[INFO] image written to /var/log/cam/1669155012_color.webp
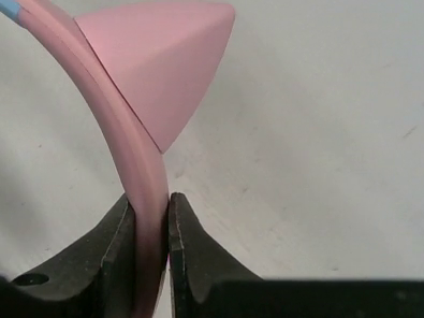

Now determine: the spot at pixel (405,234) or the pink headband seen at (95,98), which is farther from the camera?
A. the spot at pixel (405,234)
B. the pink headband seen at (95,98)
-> A.
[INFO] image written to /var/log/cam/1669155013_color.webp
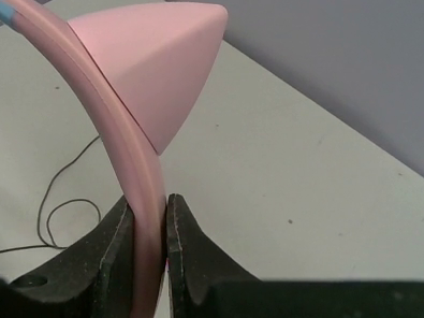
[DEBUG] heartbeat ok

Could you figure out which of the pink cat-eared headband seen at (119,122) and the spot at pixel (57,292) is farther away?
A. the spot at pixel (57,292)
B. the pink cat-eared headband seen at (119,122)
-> B.
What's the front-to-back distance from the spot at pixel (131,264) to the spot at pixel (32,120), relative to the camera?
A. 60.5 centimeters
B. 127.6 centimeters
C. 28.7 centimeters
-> A.
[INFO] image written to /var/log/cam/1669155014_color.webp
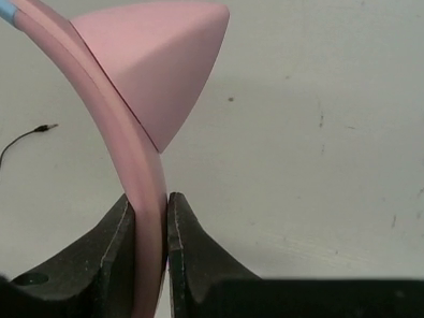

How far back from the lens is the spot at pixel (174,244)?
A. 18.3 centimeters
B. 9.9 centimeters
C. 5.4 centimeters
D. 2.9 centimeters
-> B.
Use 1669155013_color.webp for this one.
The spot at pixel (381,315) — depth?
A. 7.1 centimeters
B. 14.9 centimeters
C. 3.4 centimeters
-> C.
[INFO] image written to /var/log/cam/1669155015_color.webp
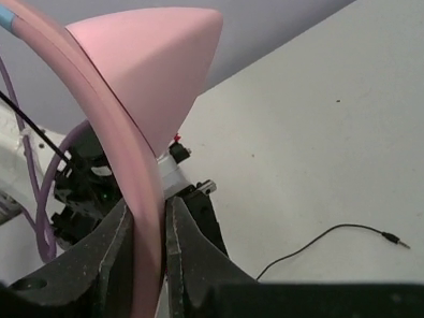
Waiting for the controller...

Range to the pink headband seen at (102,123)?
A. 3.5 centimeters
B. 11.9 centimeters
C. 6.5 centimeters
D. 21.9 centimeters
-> B.
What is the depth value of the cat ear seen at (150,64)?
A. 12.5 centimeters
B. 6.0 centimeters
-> A.
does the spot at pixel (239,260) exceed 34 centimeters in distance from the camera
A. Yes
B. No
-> A.
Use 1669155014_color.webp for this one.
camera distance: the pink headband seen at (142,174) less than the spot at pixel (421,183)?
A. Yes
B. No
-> A.
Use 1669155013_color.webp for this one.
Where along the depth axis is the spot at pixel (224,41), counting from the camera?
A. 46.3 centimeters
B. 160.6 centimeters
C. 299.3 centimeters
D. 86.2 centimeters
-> D.
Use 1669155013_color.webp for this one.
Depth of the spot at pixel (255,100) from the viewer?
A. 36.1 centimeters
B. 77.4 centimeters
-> B.
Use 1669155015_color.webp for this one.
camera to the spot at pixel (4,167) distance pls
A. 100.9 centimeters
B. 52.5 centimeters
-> B.
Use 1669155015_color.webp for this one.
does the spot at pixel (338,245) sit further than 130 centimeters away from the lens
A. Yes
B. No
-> B.
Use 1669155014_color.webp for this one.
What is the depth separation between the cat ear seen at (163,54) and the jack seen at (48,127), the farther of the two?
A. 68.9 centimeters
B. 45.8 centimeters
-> B.
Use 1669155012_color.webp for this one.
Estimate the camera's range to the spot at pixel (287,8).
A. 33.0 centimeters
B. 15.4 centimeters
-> A.
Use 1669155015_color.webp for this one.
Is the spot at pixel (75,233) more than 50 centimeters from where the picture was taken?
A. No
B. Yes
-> B.
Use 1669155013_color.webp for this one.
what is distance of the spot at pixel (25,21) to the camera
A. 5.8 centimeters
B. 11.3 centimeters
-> B.
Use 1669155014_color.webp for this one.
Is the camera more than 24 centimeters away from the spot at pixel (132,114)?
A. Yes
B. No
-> B.
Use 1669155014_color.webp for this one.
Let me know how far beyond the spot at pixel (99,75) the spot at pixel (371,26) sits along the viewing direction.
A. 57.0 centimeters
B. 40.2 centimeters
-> B.
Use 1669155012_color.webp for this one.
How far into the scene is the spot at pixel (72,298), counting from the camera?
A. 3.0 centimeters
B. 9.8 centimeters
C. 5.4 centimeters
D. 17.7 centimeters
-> C.
